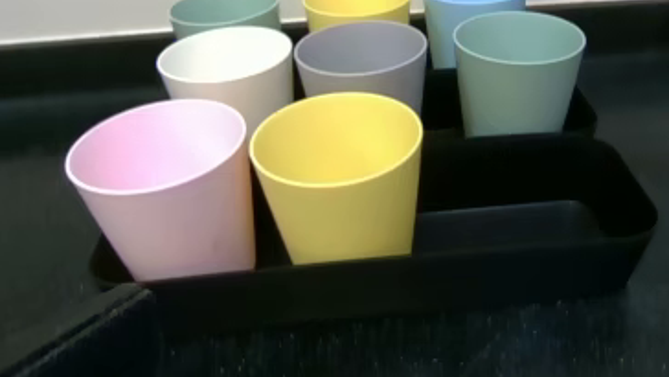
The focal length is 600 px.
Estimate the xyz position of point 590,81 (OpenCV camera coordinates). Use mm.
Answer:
(209, -87, 459)

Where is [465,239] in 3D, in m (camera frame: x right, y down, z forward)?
(0.073, 0.028, 0.322)

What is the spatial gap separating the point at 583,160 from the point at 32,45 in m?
0.439

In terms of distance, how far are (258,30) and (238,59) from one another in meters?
0.022

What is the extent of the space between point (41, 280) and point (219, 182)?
5.88 inches

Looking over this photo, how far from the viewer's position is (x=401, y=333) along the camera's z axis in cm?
28.1

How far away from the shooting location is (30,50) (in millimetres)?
506

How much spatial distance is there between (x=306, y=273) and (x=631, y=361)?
0.147 meters

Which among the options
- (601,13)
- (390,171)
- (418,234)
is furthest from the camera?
(601,13)

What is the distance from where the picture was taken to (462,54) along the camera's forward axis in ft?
1.067

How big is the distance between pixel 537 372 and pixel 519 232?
89mm

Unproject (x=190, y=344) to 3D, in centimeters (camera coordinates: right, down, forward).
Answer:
(-6.5, 7.2, 29.2)

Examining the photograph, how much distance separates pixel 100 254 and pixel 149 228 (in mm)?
56

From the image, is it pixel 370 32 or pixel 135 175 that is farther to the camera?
pixel 370 32

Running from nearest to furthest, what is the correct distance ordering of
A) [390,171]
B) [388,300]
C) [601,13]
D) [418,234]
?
[390,171] < [388,300] < [418,234] < [601,13]

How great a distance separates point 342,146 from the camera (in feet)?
0.968

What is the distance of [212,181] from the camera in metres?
0.249

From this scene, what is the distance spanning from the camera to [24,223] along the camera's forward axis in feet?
1.270

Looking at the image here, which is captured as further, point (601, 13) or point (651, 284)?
point (601, 13)

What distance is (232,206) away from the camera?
0.266 metres

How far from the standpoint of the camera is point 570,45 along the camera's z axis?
0.328 m

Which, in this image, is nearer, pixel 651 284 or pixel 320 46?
pixel 651 284

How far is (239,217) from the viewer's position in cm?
27.4
